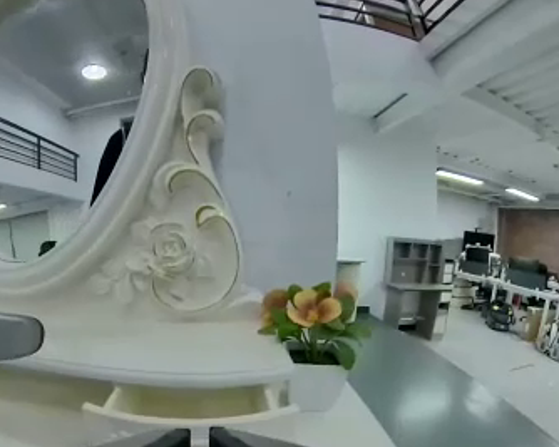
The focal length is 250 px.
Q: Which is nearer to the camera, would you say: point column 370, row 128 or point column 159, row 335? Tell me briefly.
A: That would be point column 159, row 335.
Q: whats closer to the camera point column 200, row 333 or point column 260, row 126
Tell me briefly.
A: Point column 200, row 333 is the nearer one.
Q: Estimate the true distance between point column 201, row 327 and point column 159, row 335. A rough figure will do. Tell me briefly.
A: 54mm
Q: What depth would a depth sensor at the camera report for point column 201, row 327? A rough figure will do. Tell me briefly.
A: The depth is 277mm.
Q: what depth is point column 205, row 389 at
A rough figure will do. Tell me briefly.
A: Roughly 162mm from the viewpoint.
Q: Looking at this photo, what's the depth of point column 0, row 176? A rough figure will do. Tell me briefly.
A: About 2345mm from the camera.
